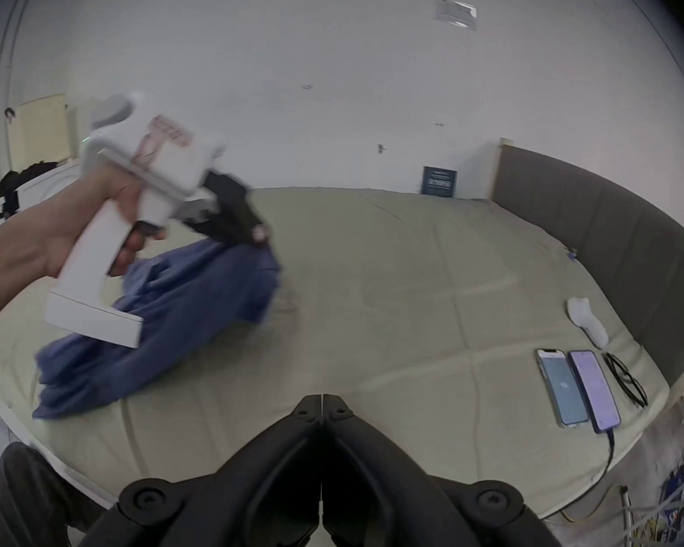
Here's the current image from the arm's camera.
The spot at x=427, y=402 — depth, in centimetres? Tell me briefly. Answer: Maybe 25.4 cm.
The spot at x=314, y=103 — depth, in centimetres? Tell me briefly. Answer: Maybe 95.4 cm.
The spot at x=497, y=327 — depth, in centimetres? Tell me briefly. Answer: Maybe 35.8 cm.
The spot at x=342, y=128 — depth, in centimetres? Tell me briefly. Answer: Maybe 102.4 cm.
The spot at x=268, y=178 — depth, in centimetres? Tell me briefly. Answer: Maybe 111.4 cm.
